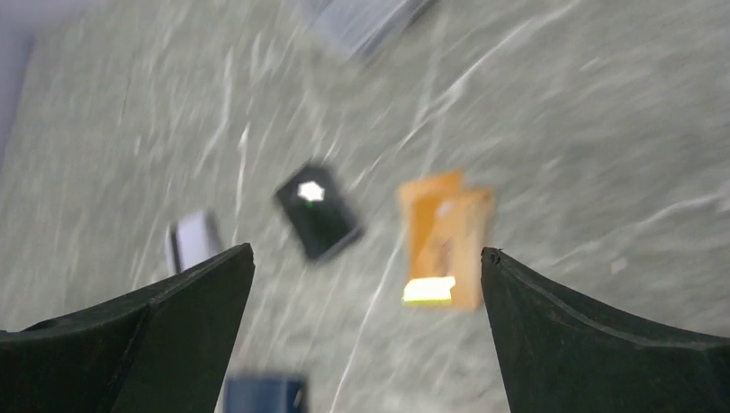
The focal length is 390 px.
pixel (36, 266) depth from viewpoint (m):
0.554
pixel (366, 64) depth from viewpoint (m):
0.389
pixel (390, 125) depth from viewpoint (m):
0.361
